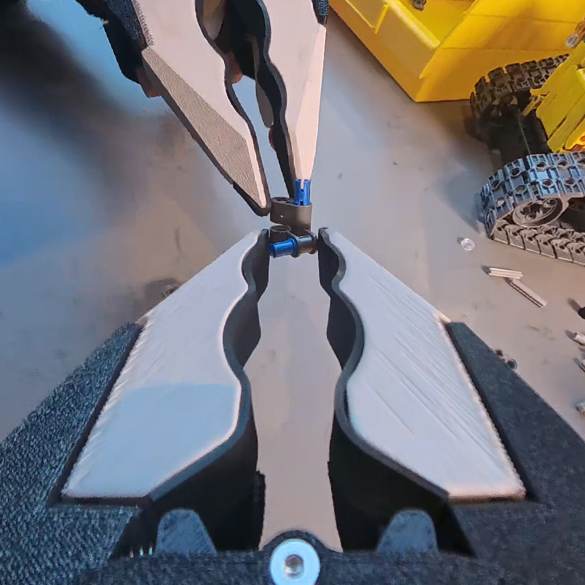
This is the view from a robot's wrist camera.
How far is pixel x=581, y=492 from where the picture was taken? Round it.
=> That's 6 cm.
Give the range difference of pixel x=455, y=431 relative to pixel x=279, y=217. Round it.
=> Approximately -8 cm.
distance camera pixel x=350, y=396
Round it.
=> Looks like 8 cm.
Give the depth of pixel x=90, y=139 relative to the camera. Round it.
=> Somewhere near 24 cm.
